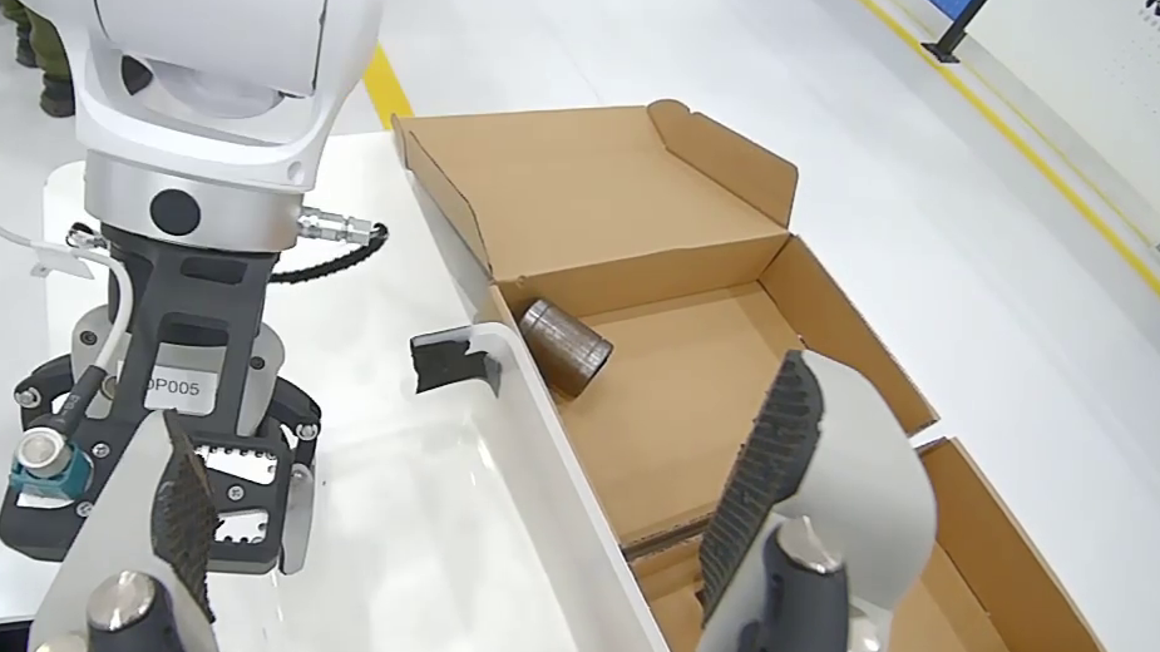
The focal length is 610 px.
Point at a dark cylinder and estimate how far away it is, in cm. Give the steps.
Pixel: (567, 344)
Endpoints: (518, 318), (596, 376)
Size in pixels = √((596 - 518)² + (376 - 318)²) = 97 px
Real size ≈ 7.4 cm
Depth = focal length · real size / size in pixels = 610 · 7.4 / 97 = 46.5 cm
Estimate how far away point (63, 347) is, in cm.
43.8
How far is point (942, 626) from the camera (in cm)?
44.5
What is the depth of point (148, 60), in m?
0.19
